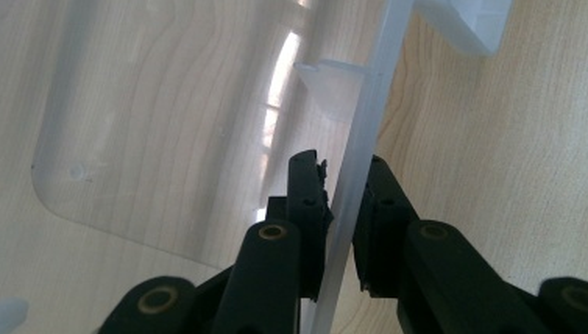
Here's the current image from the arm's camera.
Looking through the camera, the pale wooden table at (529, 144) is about 15.7 cm away.
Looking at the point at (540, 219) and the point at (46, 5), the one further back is the point at (46, 5).
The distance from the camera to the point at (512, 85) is 15.8 cm.
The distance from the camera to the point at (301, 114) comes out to 17.5 cm.
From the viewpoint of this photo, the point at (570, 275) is 15.5 cm away.
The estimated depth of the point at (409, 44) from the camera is 16.6 cm.
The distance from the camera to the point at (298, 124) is 17.6 cm.
